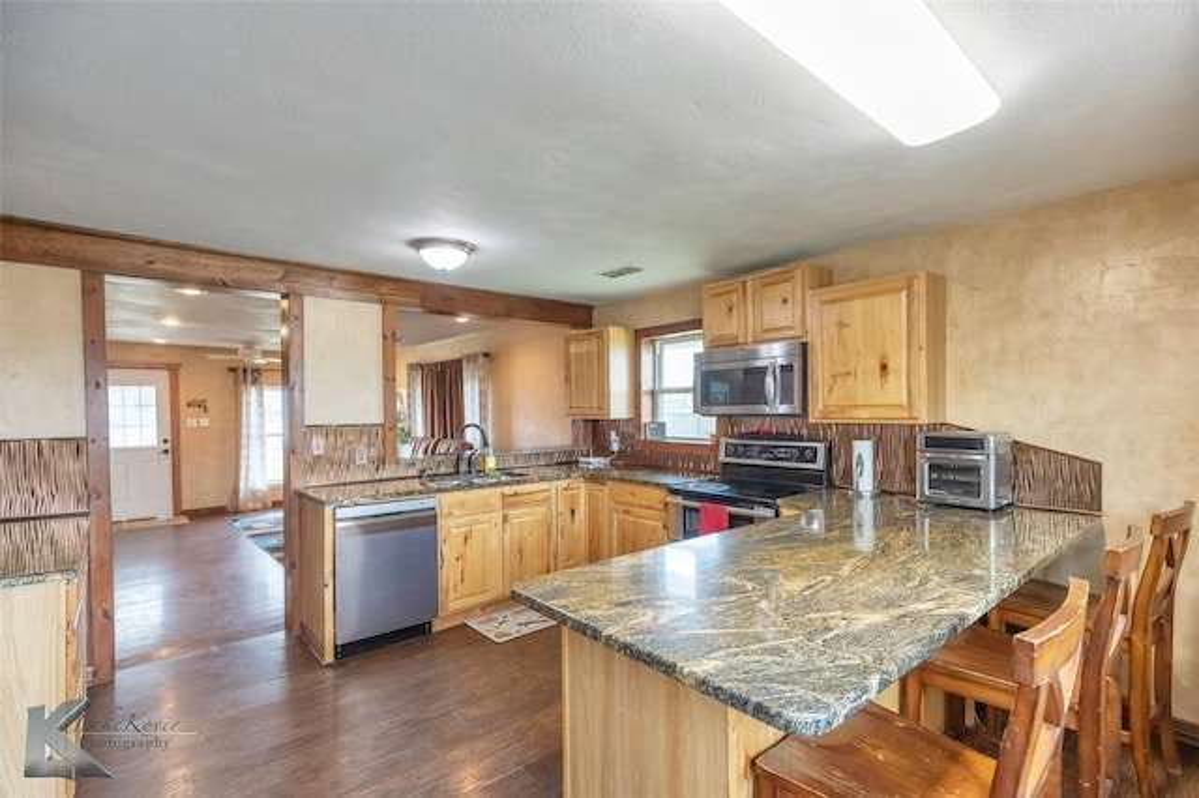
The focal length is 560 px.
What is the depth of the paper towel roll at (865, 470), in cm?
309.0
